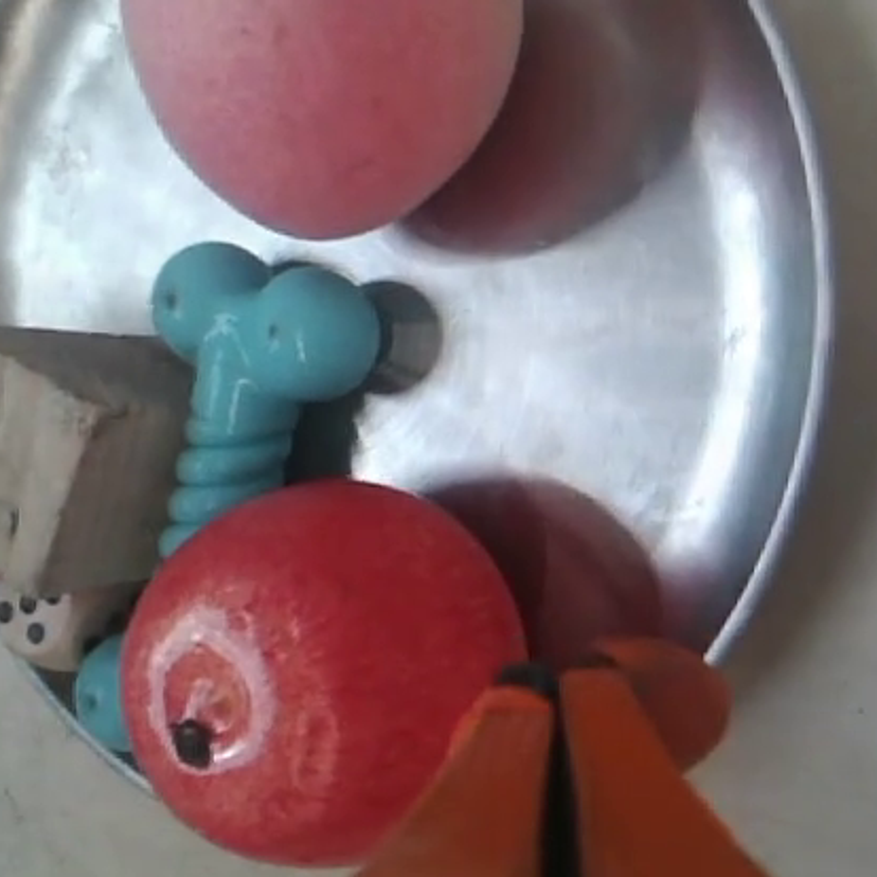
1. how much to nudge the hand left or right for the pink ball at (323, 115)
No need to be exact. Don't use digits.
Left: forty-three millimetres
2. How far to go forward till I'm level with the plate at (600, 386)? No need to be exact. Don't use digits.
One hundred twenty-five millimetres
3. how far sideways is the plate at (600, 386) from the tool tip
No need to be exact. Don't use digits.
Right: eleven millimetres
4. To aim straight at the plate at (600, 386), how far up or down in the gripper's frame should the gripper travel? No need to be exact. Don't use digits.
Up: six millimetres
